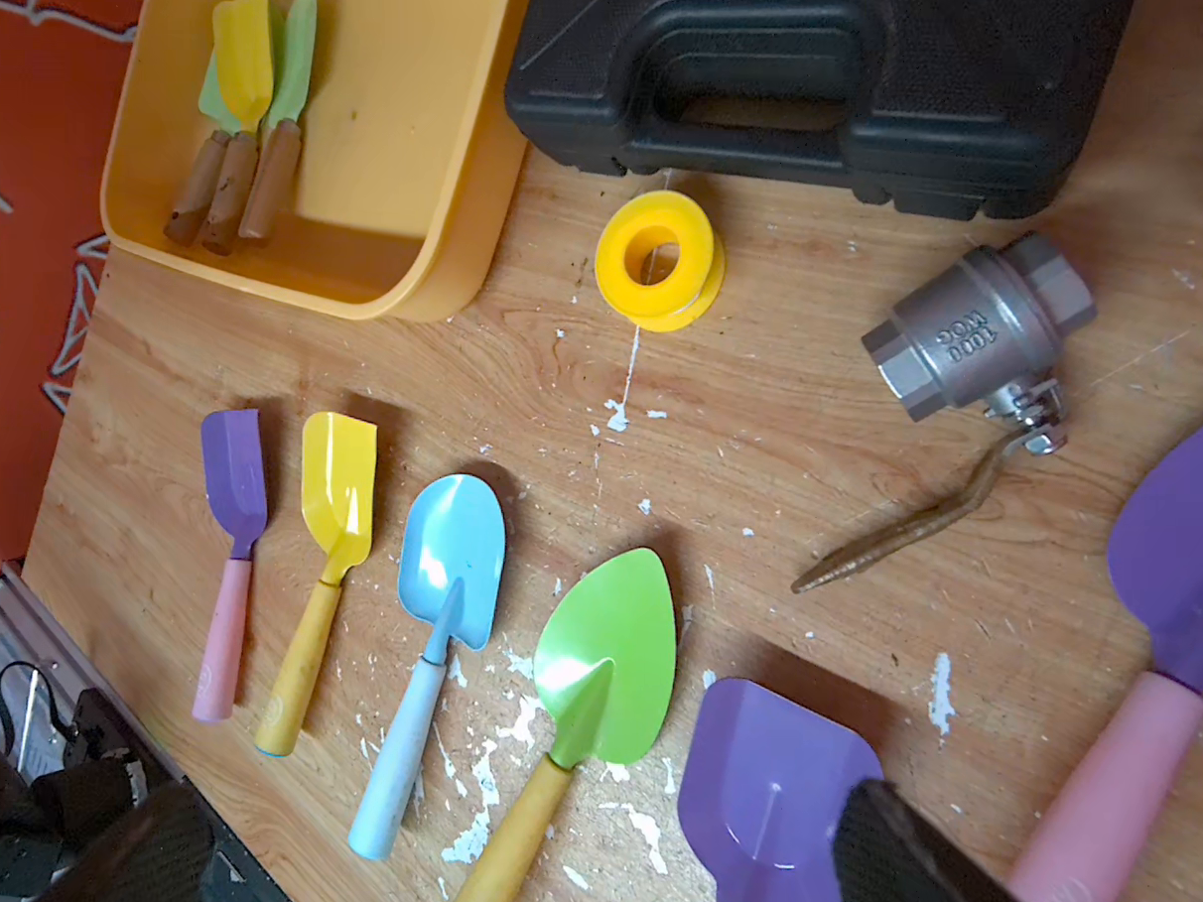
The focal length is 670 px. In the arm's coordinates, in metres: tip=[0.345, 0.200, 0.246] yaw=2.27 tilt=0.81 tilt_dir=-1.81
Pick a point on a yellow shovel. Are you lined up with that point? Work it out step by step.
Yellow shovel: at (338, 440)
Where the gripper would land, going straight down: (808, 645)
Error right in the image ≈ -0.268 m
Error up in the image ≈ 0.102 m
Image right, in the arm's axes = (cos(yaw), sin(yaw)) = (cos(2.27), sin(2.27)) = (-0.644, 0.765)
Image up, in the arm's axes = (-sin(yaw), cos(yaw)) = (-0.765, -0.644)
Move = error right · image right + error up · image up = -0.268 · (-0.644, 0.765) + 0.102 · (-0.765, -0.644) = (0.095, -0.271) m
New position = tip + move = (0.345, 0.200) + (0.095, -0.271) = (0.440, -0.071) m
Length of the move = √(0.095² + (-0.271)²) = 0.287 m
Lined up (within 0.02 m)? 0.287 ≥ 0.02, so no
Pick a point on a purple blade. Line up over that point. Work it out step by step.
Purple blade: at (775, 766)
Where the gripper would land, going straight down: (808, 645)
Error right in the image ≈ -0.013 m
Error up in the image ≈ -0.045 m
Image right, in the arm's axes = (cos(yaw), sin(yaw)) = (cos(2.27), sin(2.27)) = (-0.644, 0.765)
Image up, in the arm's axes = (-sin(yaw), cos(yaw)) = (-0.765, -0.644)
Move = error right · image right + error up · image up = -0.013 · (-0.644, 0.765) + (-0.045) · (-0.765, -0.644) = (0.043, 0.019) m
New position = tip + move = (0.345, 0.200) + (0.043, 0.019) = (0.388, 0.219) m
Length of the move = √(0.043² + 0.019²) = 0.047 m
Lined up already (within 0.02 m)? 0.047 ≥ 0.02, so no
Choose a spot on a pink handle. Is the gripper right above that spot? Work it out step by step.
Pink handle: at (1080, 857)
Where the gripper would land, going straight down: (808, 645)
Error right in the image ≈ 0.083 m
Error up in the image ≈ -0.052 m
Image right, in the arm's axes = (cos(yaw), sin(yaw)) = (cos(2.27), sin(2.27)) = (-0.644, 0.765)
Image up, in the arm's axes = (-sin(yaw), cos(yaw)) = (-0.765, -0.644)
Move = error right · image right + error up · image up = 0.083 · (-0.644, 0.765) + (-0.052) · (-0.765, -0.644) = (-0.014, 0.097) m
New position = tip + move = (0.345, 0.200) + (-0.014, 0.097) = (0.331, 0.297) m
Length of the move = √((-0.014)² + 0.097²) = 0.098 m
Lined up (within 0.02 m)? 0.098 ≥ 0.02, so no
